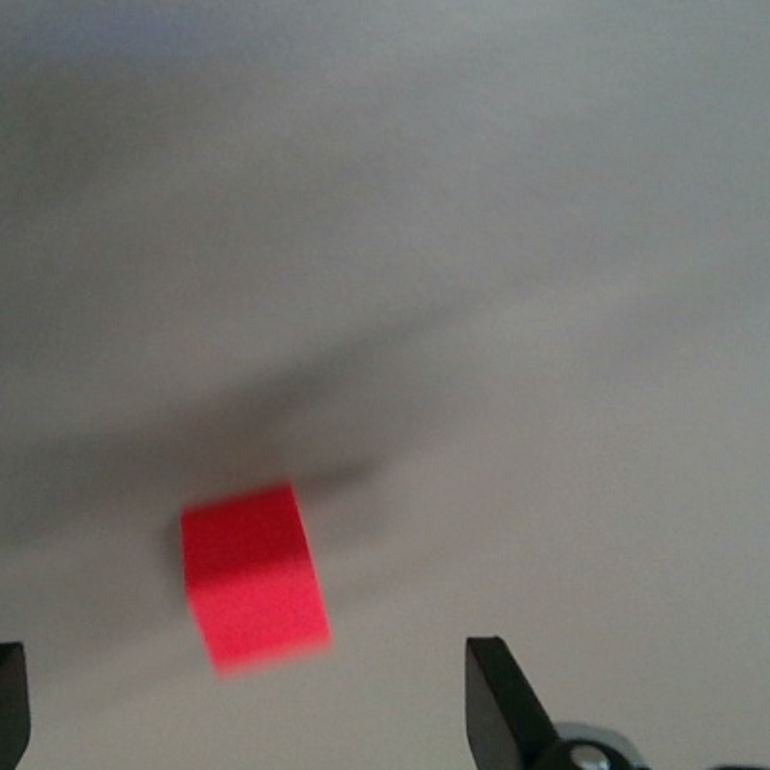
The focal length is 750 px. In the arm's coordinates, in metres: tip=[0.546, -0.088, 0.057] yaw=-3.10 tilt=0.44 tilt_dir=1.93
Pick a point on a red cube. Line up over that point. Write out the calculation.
Red cube: pixel (248, 575)
Where the gripper would land: (224, 470)
Offset right in the image ≈ 0.003 m
Offset up in the image ≈ -0.015 m
Image right, in the arm's axes = (cos(yaw), sin(yaw)) = (cos(-3.10), sin(-3.10)) = (-0.999, -0.042)
Image up, in the arm's axes = (-sin(yaw), cos(yaw)) = (0.042, -0.999)
Move = offset right × image right + offset up × image up = 0.003 × (-0.999, -0.042) + (-0.015) × (0.042, -0.999) = (-0.004, 0.015) m
Goal = tip + move = (0.546, -0.088) + (-0.004, 0.015) = (0.542, -0.073) m
Distance to move = √((-0.004)² + 0.015²) = 0.016 m
Lined up to begin with (within 0.02 m)? 0.016 < 0.02, so yes
